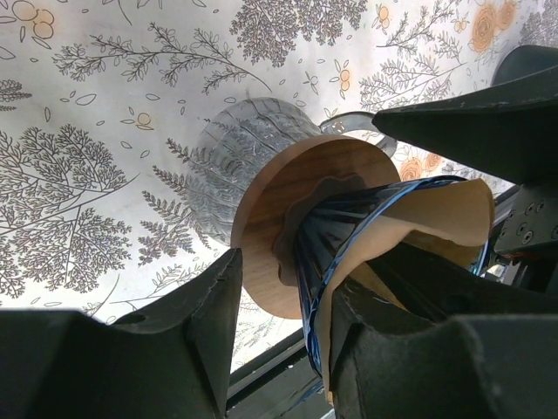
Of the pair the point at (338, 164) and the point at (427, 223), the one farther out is the point at (338, 164).
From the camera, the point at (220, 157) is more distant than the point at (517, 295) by 0.126 meters.
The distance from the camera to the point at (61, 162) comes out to 0.191 meters.
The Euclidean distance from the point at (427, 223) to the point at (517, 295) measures 0.033 meters.
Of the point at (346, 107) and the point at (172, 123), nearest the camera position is the point at (172, 123).
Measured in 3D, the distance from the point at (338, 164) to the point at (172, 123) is 0.120 meters.
